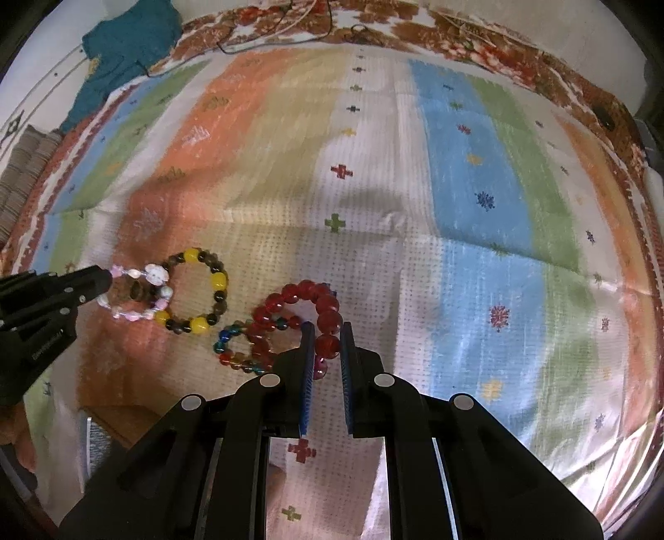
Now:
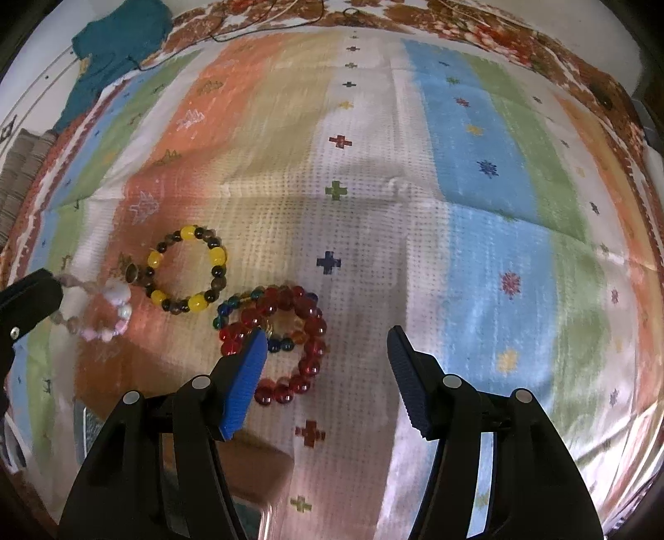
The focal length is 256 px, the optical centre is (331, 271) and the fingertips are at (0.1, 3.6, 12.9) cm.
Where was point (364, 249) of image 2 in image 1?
[359, 282]
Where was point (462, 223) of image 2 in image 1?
[455, 259]
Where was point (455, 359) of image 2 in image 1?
[440, 387]
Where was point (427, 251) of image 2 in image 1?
[419, 286]
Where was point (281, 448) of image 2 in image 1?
[275, 463]
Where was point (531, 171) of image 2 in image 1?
[529, 202]
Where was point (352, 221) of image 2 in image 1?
[349, 254]
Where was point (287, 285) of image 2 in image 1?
[285, 315]
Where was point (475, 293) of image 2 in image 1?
[463, 326]
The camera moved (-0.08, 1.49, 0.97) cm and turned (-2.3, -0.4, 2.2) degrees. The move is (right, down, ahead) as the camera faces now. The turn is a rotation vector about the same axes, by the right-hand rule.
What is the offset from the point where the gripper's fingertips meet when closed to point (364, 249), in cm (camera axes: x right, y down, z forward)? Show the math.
In image 1: (359, 282)
Lens distortion: small
Corrected for the turn = (359, 282) rotated by (2.3, 0.4, -2.2) degrees = (361, 271)
Parallax in y = 271 - 249 = 22 px
Pixels from centre = 271 - 271 = 0 px
Depth = (focal length · move down - pixels from centre · move ahead) / parallax = (256 · 1.49 - 0 · 0.97) / 22 = (381.44 - 0) / 22 = 381.44 / 22 = 17.3 cm
Right of the camera = (x - centre x) · depth / focal length = (364 - 331) · 17.3 / 256 = 2.2 cm
Down from the camera = (y - centre y) · depth / focal length = (249 - 271) · 17.3 / 256 = -1.5 cm
Offset = (right, down, depth) - fingertips = (2.2, -1.5, 17.3) - (0.1, 3.6, 12.9) = (2.1, -5.1, 4.4) cm
Would the fingertips close on that exact spot? no
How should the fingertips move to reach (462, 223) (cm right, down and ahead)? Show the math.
In image 1: (455, 259)
Lens distortion: too large to triangulate
Estimated depth ≈ 17.2 cm
Right of the camera ≈ 9.9 cm
Down from the camera ≈ -3.6 cm
Offset = (right, down, depth) - fingertips = (9.9, -3.6, 17.2) - (0.1, 3.6, 12.9) = (9.8, -7.2, 4.3) cm
Would the fingertips close on that exact spot? no
